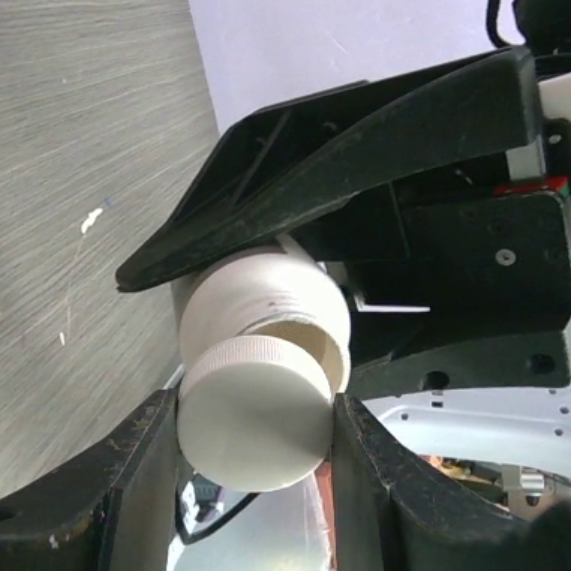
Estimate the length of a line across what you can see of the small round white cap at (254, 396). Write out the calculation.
Physical span ≈ 3.8 cm
Endpoints: (254, 336), (254, 490)
Span in the image = 490 - 336 = 154 px
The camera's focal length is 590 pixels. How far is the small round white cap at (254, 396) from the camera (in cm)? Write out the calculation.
Distance = focal length · physical span / span in the image = 590 · 3.8 / 154 = 14.6 cm
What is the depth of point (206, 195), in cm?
19.2
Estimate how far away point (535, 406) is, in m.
0.425
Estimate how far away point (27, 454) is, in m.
0.338
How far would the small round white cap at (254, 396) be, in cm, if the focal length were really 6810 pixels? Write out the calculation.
Distance = focal length · physical span / span in the image = 6810 · 3.8 / 154 = 168.0 cm
